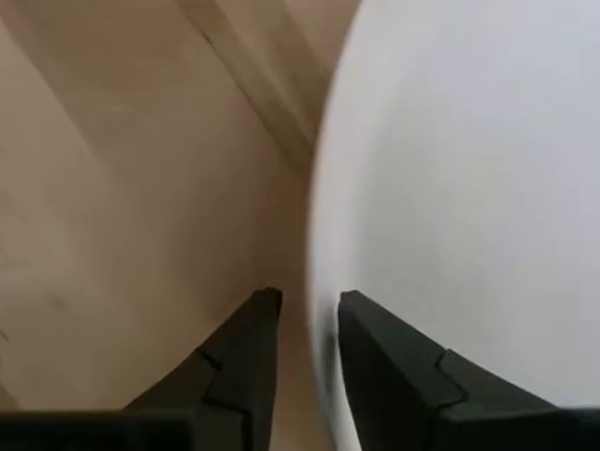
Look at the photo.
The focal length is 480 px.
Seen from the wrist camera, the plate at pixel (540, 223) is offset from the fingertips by 5.9 centimetres right.
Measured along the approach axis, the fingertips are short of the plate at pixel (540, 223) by 2.2 centimetres.
